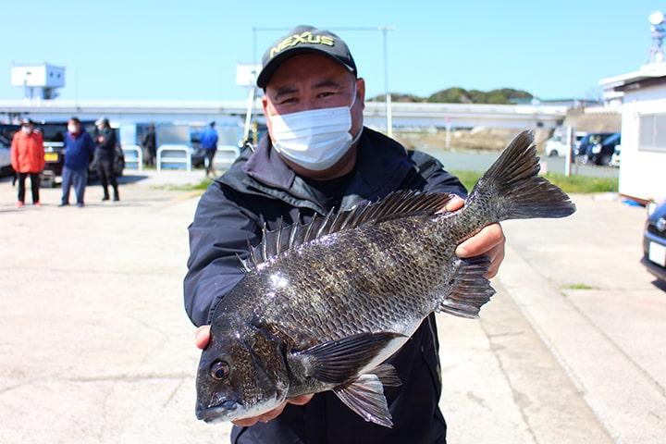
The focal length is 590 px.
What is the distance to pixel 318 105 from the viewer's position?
2.30 meters

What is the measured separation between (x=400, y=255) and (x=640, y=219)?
12.0m

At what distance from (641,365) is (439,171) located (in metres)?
3.26

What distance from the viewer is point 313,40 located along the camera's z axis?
6.98 feet

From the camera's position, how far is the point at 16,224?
10.9 meters

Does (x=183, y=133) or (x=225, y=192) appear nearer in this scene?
(x=225, y=192)

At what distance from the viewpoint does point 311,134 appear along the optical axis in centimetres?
225

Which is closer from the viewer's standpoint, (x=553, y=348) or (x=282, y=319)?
(x=282, y=319)

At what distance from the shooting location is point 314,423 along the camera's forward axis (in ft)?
6.75

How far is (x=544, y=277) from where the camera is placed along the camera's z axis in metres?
7.36

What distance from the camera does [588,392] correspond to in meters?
4.17

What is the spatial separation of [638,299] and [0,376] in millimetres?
6190

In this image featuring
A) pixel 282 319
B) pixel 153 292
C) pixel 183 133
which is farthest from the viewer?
pixel 183 133

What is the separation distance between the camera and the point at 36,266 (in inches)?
303

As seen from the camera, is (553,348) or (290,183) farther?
(553,348)

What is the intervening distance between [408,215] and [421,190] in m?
0.42

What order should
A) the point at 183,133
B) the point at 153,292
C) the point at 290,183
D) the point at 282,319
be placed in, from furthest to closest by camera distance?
the point at 183,133 → the point at 153,292 → the point at 290,183 → the point at 282,319

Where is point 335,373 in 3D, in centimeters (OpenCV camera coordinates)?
(1, 40, 155)

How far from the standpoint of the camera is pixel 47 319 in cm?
571

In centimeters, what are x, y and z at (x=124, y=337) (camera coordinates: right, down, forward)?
(-189, 104, 530)

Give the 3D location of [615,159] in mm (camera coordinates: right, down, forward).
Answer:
(14734, -3255, 30562)

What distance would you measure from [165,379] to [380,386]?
329 centimetres

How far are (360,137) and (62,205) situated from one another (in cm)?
1269
